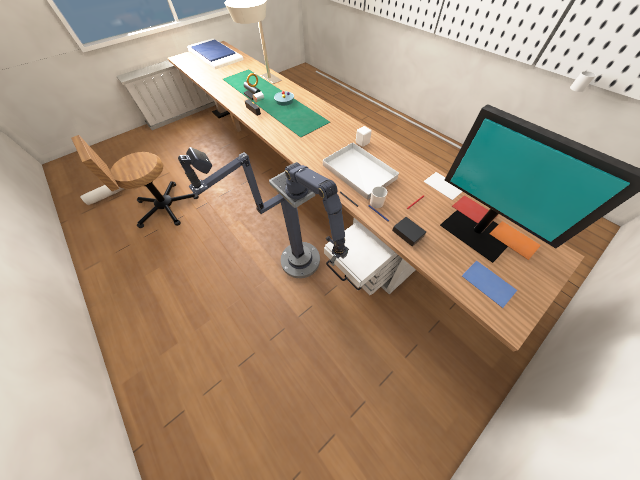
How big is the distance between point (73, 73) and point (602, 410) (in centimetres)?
510.1

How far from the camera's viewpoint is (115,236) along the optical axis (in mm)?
2519

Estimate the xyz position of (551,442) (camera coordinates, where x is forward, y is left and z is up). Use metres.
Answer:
(1.112, -1.032, -0.903)

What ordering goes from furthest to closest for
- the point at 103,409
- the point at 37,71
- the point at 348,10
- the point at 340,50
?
the point at 340,50
the point at 348,10
the point at 37,71
the point at 103,409

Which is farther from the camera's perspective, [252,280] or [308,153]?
[252,280]

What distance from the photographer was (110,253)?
2.408 m

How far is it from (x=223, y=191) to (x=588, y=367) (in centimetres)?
316.5

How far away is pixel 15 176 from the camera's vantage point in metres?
2.427

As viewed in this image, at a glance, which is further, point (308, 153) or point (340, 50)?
point (340, 50)

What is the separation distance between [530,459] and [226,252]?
2.398m

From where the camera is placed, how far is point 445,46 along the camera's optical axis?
274.6cm

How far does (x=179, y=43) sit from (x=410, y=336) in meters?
4.411

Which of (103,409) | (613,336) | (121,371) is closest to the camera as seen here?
(613,336)

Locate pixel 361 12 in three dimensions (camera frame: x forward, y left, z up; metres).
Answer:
(3.268, -0.544, 2.980)

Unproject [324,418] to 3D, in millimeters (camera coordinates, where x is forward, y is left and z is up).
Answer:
(1656, -30, -1184)

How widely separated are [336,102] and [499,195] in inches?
127.06

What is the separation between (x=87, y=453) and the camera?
4.312 ft

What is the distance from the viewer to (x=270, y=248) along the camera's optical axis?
2.397m

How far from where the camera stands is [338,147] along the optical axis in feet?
6.717

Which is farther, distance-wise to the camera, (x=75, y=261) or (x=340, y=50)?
(x=340, y=50)

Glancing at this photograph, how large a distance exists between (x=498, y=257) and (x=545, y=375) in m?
0.811

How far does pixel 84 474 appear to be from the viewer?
4.047 feet

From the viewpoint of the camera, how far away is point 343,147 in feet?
6.712
